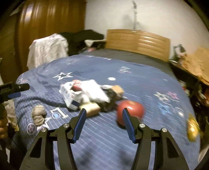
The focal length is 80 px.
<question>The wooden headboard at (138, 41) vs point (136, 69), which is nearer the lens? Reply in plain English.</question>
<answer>Pretty sure it's point (136, 69).</answer>
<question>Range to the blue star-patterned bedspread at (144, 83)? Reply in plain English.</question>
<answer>I'd say 16.4in.</answer>
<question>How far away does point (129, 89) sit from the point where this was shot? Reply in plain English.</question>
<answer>Approximately 14.6in.</answer>
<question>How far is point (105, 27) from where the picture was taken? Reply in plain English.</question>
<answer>Roughly 63.8in.</answer>
